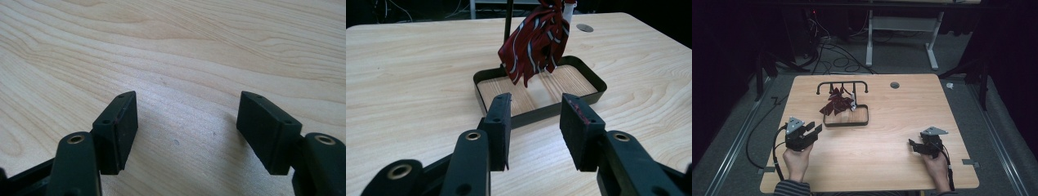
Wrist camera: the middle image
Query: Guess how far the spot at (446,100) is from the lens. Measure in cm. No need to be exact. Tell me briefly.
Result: Along the camera's viewing axis, the spot at (446,100) is 26 cm out.
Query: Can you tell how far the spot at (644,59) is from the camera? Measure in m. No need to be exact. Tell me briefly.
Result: From the lens, the spot at (644,59) is about 0.42 m away.
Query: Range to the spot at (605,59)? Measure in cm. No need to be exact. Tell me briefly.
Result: The spot at (605,59) lies at roughly 39 cm from the camera.
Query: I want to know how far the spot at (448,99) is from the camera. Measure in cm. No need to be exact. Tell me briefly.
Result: Along the camera's viewing axis, the spot at (448,99) is 26 cm out.
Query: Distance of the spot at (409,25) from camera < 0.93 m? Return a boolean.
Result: true
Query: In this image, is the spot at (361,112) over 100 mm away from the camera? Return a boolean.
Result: true
